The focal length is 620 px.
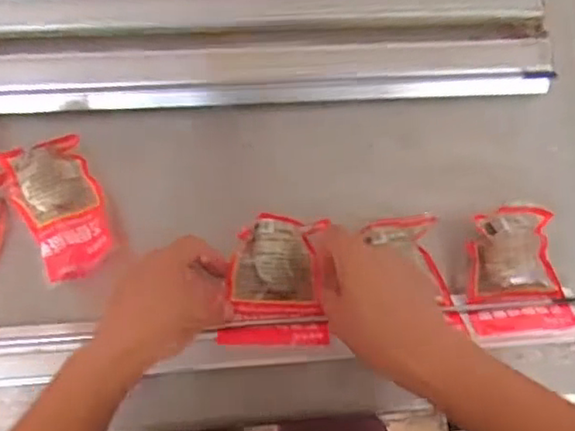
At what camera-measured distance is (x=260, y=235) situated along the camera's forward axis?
0.517 meters

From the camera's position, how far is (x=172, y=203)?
23.28 inches

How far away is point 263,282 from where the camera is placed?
0.512 metres

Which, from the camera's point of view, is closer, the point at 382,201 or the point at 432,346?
the point at 432,346

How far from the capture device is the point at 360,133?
600 mm

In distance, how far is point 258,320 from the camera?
0.506 m

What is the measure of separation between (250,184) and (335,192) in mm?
84

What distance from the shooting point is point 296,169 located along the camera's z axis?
608 millimetres

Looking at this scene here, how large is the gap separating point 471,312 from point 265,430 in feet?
3.127

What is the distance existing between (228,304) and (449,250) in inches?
8.80

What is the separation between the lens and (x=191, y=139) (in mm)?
596

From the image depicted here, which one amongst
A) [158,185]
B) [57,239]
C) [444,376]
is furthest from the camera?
[158,185]

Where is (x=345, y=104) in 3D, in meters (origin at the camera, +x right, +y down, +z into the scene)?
(0.056, -0.109, 0.600)

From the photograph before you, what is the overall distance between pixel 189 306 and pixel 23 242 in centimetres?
18.5

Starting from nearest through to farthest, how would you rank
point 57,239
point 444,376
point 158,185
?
point 444,376 → point 57,239 → point 158,185

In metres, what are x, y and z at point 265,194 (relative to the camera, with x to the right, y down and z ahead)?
(-0.022, -0.021, 0.614)

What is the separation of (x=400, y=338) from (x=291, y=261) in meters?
0.138

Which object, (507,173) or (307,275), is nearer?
(307,275)

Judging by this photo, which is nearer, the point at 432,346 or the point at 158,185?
the point at 432,346

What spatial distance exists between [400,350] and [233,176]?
0.911ft

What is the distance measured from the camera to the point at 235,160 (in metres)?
0.608

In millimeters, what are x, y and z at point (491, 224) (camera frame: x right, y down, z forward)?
(181, 8, 544)

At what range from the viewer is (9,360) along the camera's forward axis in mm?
485
